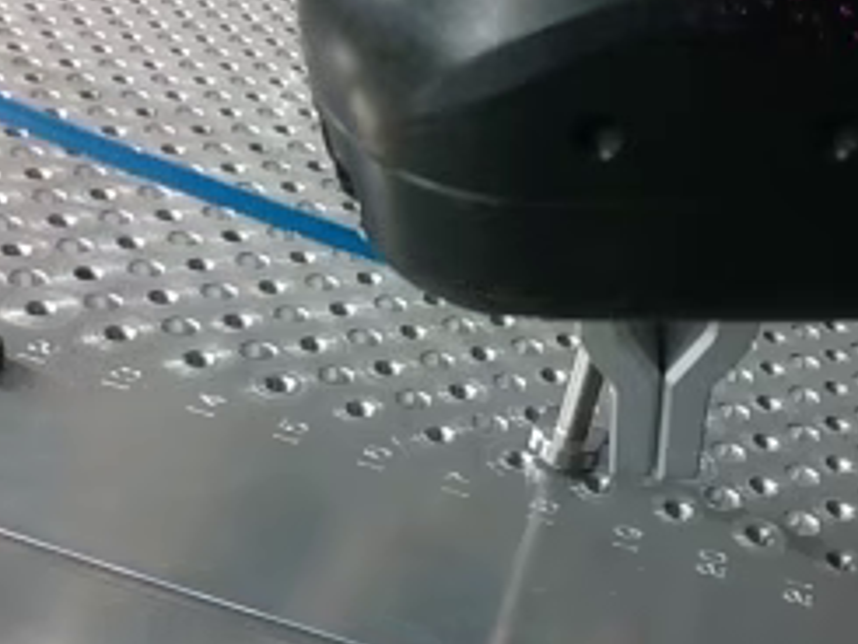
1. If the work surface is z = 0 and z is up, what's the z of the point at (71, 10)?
0.0 cm.
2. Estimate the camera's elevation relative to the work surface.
15.5 cm.
